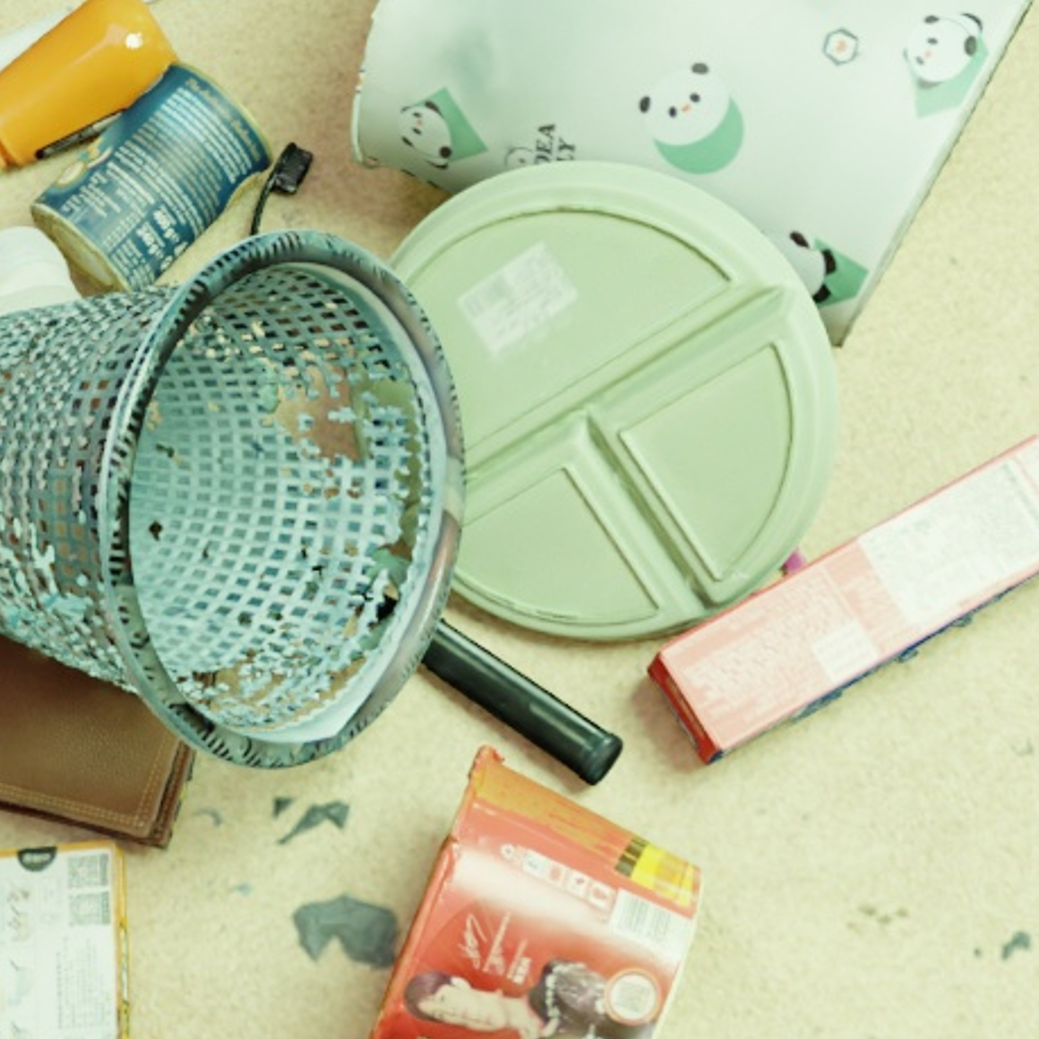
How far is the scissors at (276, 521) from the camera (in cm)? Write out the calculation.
Opposite edges: (300, 357), (300, 673)
True size across the line of sight: about 15.5 cm
Size in the image = 673 - 357 = 316 px
Focal length: about 2080 px
Distance from the camera = focal length * true size / size in the image = 2080 * 15.5 / 316 = 102.0 cm
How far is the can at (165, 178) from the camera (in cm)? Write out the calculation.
Opposite edges: (235, 102), (72, 267)
True size across the line of sight: about 12.1 cm
Size in the image = sqrt((235 - 72)^2 + (267 - 102)^2) = 232 px
Distance from the camera = focal length * true size / size in the image = 2080 * 12.1 / 232 = 108.5 cm
